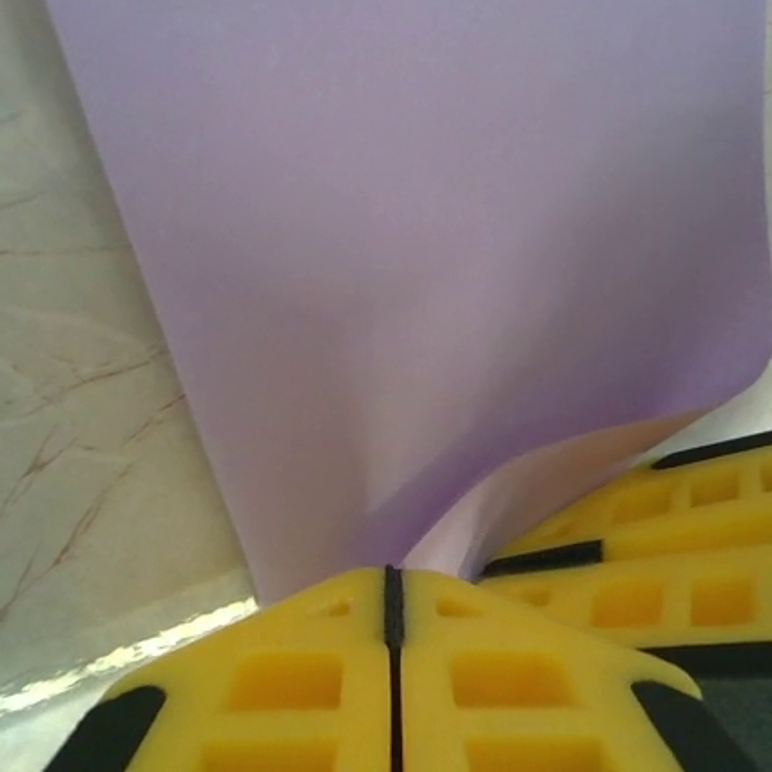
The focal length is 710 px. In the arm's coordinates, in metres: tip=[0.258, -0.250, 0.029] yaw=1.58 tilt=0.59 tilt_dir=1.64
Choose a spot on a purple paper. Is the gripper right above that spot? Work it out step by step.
Purple paper: at (428, 147)
Where the gripper would land: (345, 556)
Offset right in the image ≈ 0.013 m
Offset up in the image ≈ 0.056 m
Image right, in the arm's axes = (cos(yaw), sin(yaw)) = (cos(1.58), sin(1.58)) = (-0.009, 1.000)
Image up, in the arm's axes = (-sin(yaw), cos(yaw)) = (-1.000, -0.009)
Move = offset right * image right + offset up * image up = 0.013 * (-0.009, 1.000) + 0.056 * (-1.000, -0.009) = (-0.056, 0.012) m
Goal = tip + move = (0.258, -0.250) + (-0.056, 0.012) = (0.202, -0.238) m
Distance to move = sqrt((-0.056)^2 + 0.012^2) = 0.057 m
Lined up (within 0.02 m)? 0.057 >= 0.02, so no
